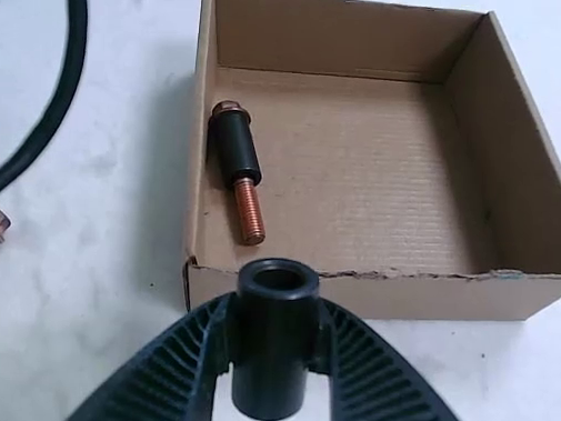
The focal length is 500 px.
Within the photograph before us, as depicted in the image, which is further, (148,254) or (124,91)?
(124,91)

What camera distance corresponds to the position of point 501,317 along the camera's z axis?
22.3 centimetres

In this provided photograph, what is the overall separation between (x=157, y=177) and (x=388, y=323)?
13.2 cm

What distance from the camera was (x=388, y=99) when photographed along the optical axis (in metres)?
0.30

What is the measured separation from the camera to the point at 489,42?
272 mm

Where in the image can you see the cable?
(51, 118)

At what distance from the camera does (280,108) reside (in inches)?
11.33

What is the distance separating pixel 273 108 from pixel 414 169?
0.09 m

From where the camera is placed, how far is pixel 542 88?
12.98 inches

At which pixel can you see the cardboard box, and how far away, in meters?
[461,284], 0.193 meters

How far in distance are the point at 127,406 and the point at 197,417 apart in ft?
0.04

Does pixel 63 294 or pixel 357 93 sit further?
pixel 357 93

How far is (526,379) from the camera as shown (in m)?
0.21

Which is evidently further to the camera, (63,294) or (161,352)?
(63,294)

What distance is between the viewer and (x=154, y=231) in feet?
0.76

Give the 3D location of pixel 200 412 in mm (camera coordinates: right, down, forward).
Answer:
(-16, 39, 97)

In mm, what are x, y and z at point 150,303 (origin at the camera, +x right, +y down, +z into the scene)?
(-55, 39, 212)

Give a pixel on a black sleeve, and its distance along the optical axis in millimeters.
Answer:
(274, 341), 123 millimeters

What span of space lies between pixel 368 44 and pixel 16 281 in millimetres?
220

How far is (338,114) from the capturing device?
292 millimetres
